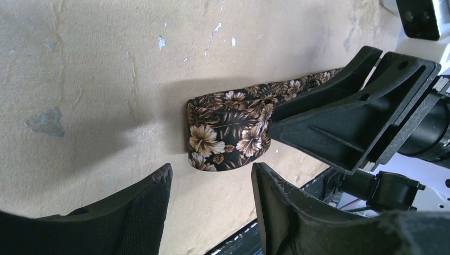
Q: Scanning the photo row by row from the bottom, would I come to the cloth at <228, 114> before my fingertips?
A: Nope.
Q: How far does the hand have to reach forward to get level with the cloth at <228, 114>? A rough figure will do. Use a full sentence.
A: The cloth at <228, 114> lies ahead of the gripper tips, along the gripper axis, by 4 centimetres.
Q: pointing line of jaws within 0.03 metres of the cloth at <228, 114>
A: Yep.
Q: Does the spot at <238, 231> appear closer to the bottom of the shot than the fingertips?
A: Yep.
